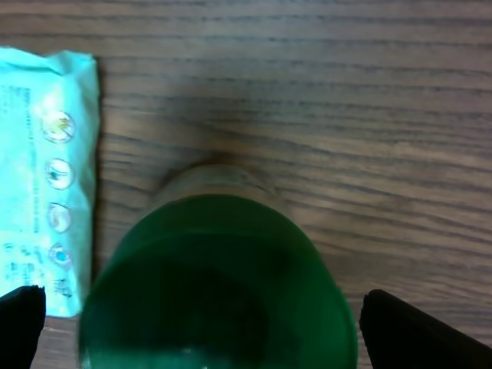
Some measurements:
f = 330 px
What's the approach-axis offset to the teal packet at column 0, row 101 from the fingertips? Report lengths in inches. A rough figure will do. approximately 2 in
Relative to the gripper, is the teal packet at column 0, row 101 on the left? yes
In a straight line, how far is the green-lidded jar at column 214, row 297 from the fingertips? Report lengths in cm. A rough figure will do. approximately 3 cm
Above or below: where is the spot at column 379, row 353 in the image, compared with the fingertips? below
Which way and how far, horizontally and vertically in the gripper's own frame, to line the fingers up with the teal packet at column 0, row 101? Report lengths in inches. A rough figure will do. 3 in to the left; 2 in up
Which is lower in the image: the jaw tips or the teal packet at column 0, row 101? the jaw tips
